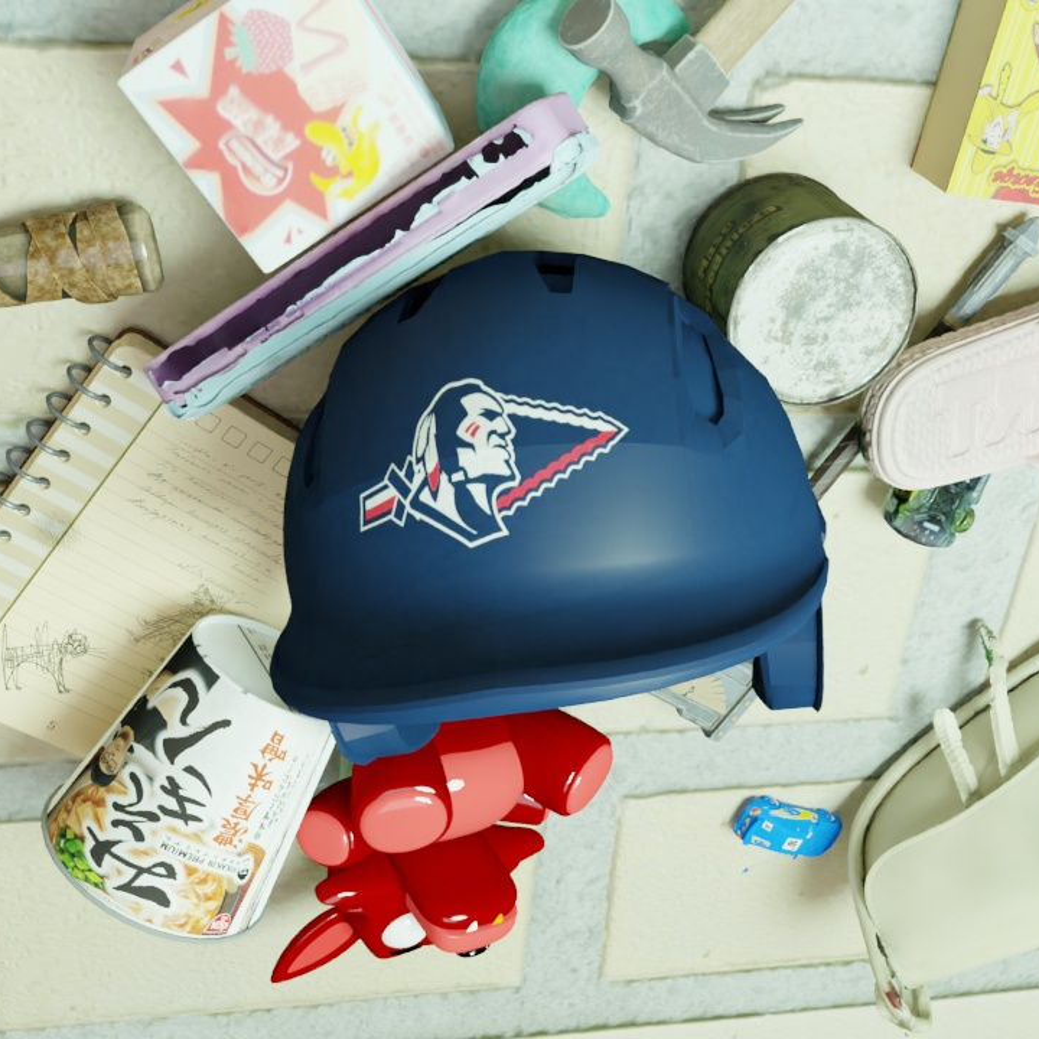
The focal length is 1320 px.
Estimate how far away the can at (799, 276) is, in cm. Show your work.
Endpoints: (719, 195), (881, 372)
Real size ≈ 11.2 cm
Size in pixels = √((881 − 719)² + (372 − 195)²) = 240 px
Distance = focal length × real size / size in pixels = 1320 × 11.2 / 240 = 61.6 cm
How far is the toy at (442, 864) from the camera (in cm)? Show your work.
Endpoints: (272, 980), (607, 739)
Real size ≈ 23.0 cm
Size in pixels = √((607 − 272)² + (980 − 739)²) = 413 px
Distance = focal length × real size / size in pixels = 1320 × 23.0 / 413 = 73.5 cm
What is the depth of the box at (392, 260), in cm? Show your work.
Endpoints: (162, 401), (582, 119)
Real size ≈ 21.3 cm
Size in pixels = √((582 − 162)² + (401 − 119)²) = 506 px
Distance = focal length × real size / size in pixels = 1320 × 21.3 / 506 = 55.6 cm
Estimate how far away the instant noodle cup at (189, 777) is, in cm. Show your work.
Endpoints: (277, 631), (71, 881)
Real size ≈ 16.1 cm
Size in pixels = √((277 − 71)² + (881 − 631)²) = 324 px
Distance = focal length × real size / size in pixels = 1320 × 16.1 / 324 = 65.6 cm
